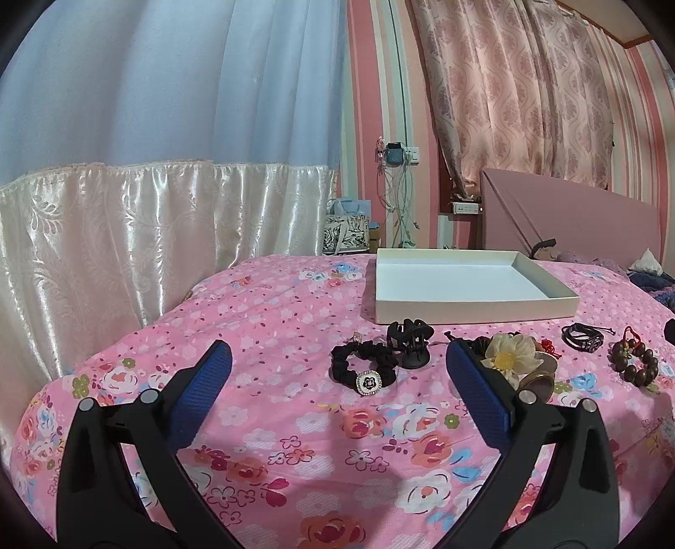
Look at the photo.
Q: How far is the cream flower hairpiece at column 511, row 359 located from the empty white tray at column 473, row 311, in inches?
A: 4.9 inches
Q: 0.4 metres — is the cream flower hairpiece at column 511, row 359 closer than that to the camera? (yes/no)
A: yes
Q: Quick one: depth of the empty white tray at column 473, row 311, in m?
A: 0.299 metres
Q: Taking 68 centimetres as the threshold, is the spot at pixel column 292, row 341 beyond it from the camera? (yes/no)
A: no
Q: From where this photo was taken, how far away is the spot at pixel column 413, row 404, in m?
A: 0.195 metres
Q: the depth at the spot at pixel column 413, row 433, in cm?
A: 16.5 centimetres
